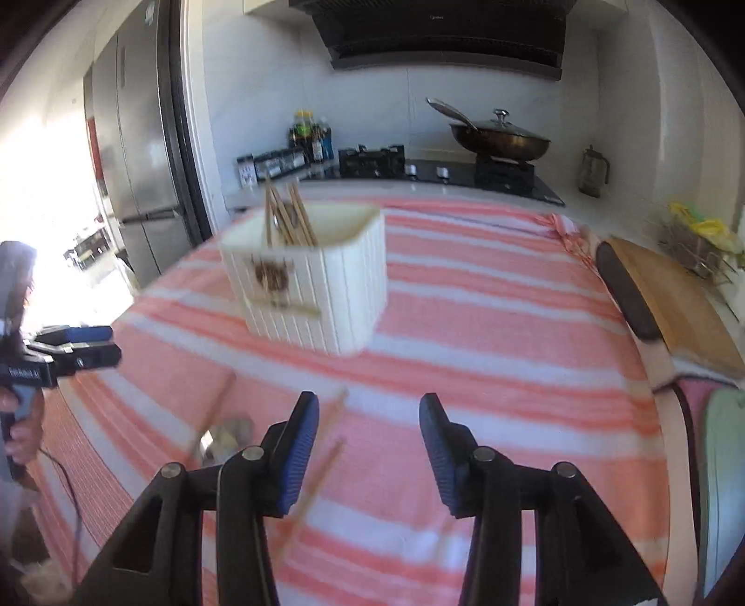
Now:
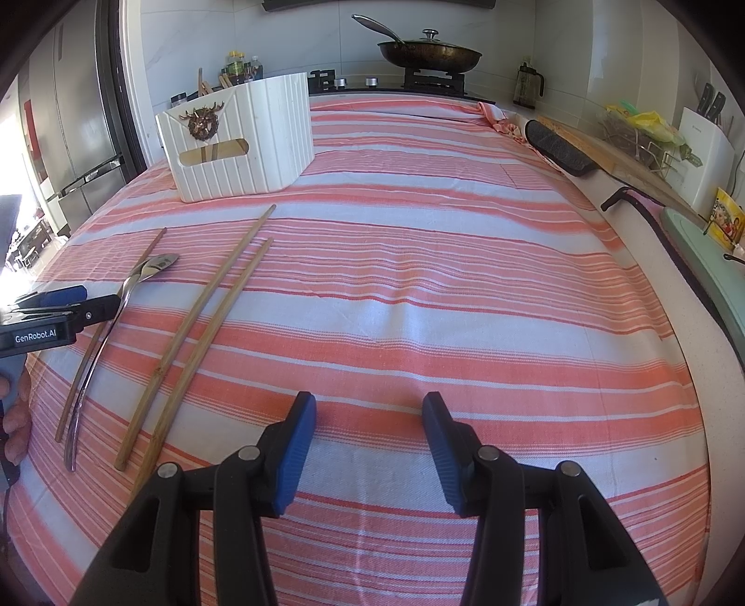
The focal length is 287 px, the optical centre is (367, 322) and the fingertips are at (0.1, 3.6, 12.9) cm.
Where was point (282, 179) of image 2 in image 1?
[356, 344]
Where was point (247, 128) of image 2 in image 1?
[321, 297]
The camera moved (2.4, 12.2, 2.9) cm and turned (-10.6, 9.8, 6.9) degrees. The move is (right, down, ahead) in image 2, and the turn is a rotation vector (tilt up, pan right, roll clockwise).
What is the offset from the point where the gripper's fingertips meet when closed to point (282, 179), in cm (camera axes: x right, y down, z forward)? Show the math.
Same point in image 1: (356, 344)
Lens distortion: too large to triangulate
Depth ≈ 26.2 cm
Right of the camera ≈ -8.8 cm
Down from the camera ≈ -14.8 cm
From the fingertips = (right, down, depth) - fingertips = (-8.8, -14.8, 26.2) - (0.1, 3.6, 12.9) = (-8.9, -18.4, 13.3) cm
Would the fingertips close on that exact spot? no
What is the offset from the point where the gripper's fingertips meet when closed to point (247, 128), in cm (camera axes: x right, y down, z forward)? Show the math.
Same point in image 1: (321, 297)
Lens distortion: too large to triangulate
Depth ≈ 20.6 cm
Right of the camera ≈ -11.3 cm
Down from the camera ≈ -18.2 cm
From the fingertips = (right, down, depth) - fingertips = (-11.3, -18.2, 20.6) - (0.1, 3.6, 12.9) = (-11.4, -21.8, 7.7) cm
Would the fingertips close on that exact spot? no
